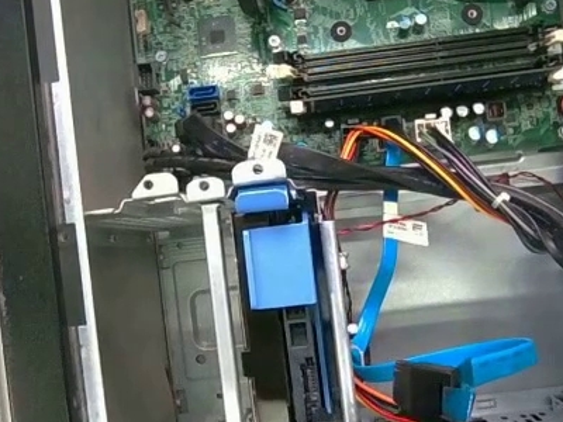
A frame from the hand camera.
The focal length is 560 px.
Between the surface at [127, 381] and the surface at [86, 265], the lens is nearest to the surface at [86, 265].
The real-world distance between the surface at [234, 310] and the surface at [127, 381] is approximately 96 millimetres.
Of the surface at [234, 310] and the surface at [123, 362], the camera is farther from the surface at [123, 362].
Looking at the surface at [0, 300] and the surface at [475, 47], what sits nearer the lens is the surface at [0, 300].
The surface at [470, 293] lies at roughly 328 millimetres from the camera.
